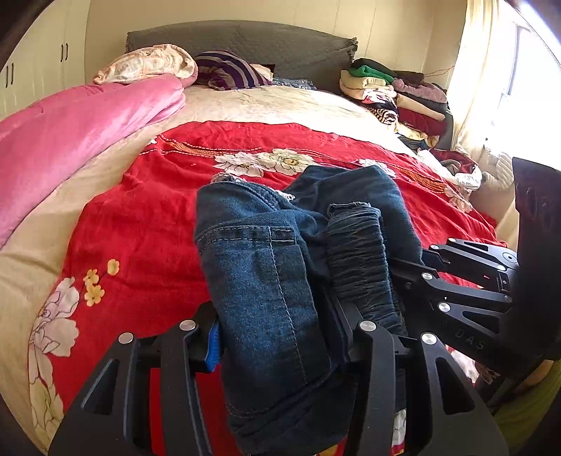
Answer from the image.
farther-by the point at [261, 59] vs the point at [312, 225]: 126.8 centimeters.
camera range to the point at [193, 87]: 108.9 centimeters.
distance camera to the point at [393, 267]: 12.3 centimeters.
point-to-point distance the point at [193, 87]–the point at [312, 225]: 145.6 centimeters.
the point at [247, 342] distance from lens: 7.9 centimeters.
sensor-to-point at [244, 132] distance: 48.6 centimeters.
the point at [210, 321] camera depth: 8.0 centimeters.
